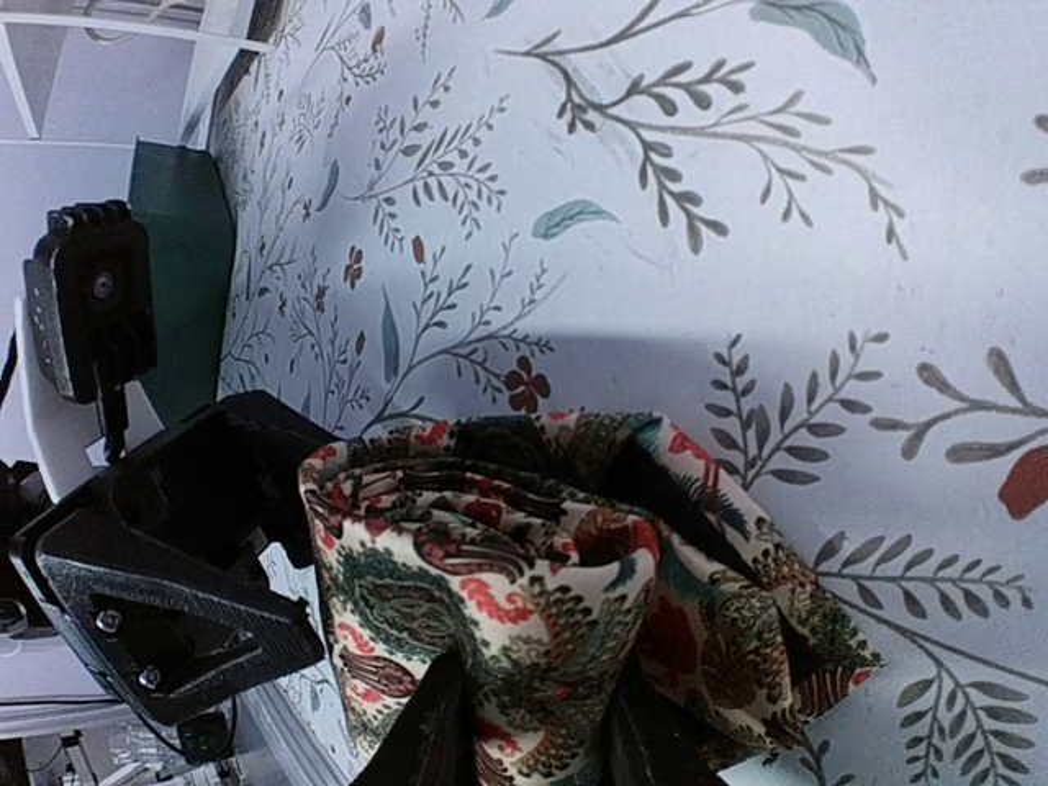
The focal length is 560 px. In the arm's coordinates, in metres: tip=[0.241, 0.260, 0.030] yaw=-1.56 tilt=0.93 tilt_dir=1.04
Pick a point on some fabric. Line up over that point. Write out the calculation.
Fabric: pixel (722, 609)
Where the gripper would land: (617, 635)
Error right in the picture ≈ 0.032 m
Error up in the picture ≈ 0.019 m
Picture right, in the arm's axes = (cos(yaw), sin(yaw)) = (cos(-1.56), sin(-1.56)) = (0.011, -1.000)
Picture up, in the arm's axes = (-sin(yaw), cos(yaw)) = (1.000, 0.011)
Move = error right · picture right + error up · picture up = 0.032 · (0.011, -1.000) + 0.019 · (1.000, 0.011) = (0.019, -0.032) m
Goal = tip + move = (0.241, 0.260) + (0.019, -0.032) = (0.260, 0.228) m
Length of the move = √(0.019² + (-0.032)²) = 0.037 m
Lined up before the move (within 0.02 m)? 0.037 ≥ 0.02, so no
